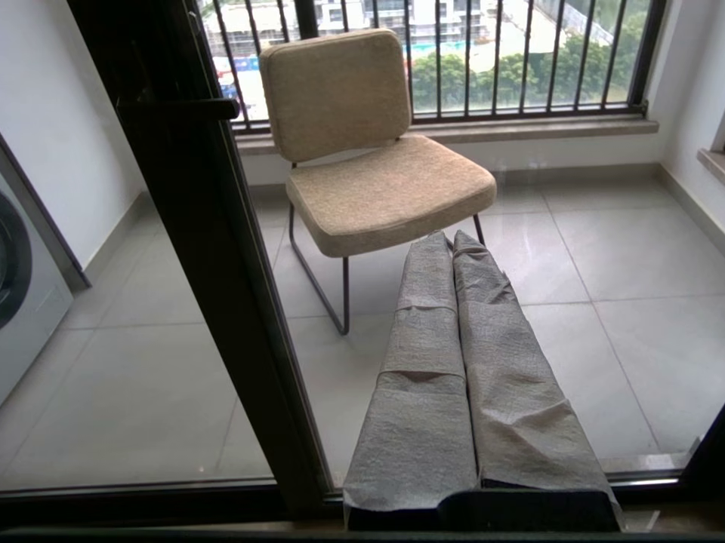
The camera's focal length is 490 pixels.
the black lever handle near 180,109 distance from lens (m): 0.49
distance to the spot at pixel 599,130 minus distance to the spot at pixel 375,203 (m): 0.62
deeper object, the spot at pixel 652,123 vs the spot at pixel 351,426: spot at pixel 652,123
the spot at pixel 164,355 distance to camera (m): 1.74
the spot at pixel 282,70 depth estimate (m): 1.71
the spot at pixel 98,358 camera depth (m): 1.77
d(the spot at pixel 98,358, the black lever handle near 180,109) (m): 1.54
